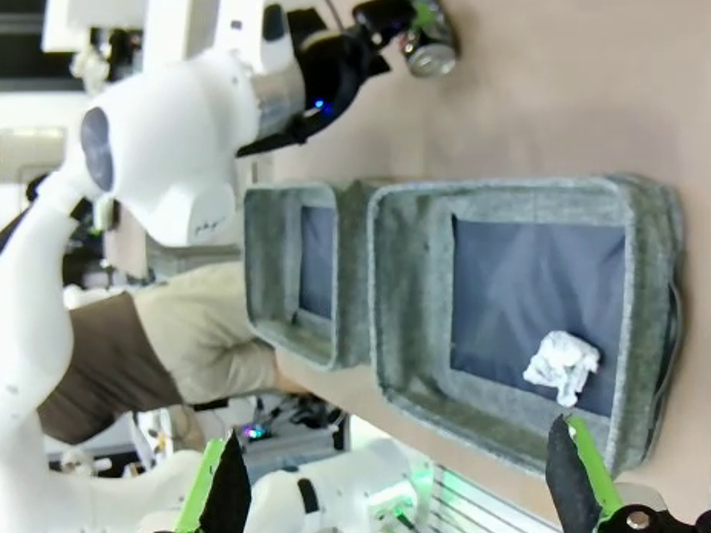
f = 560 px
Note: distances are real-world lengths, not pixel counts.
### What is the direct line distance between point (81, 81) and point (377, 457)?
about 5695 mm

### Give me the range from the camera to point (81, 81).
about 5228 mm

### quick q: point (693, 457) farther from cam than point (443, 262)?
no

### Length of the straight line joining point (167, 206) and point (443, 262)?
about 284 mm

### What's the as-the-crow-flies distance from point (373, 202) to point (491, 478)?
about 305 mm

